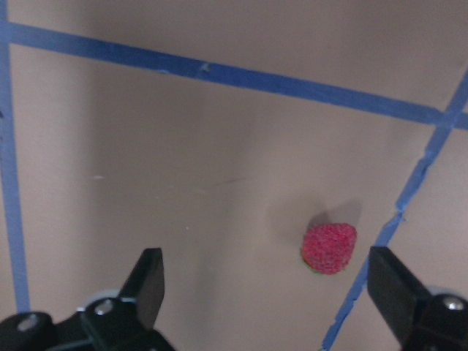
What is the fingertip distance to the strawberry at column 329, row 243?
5.8cm in a straight line.
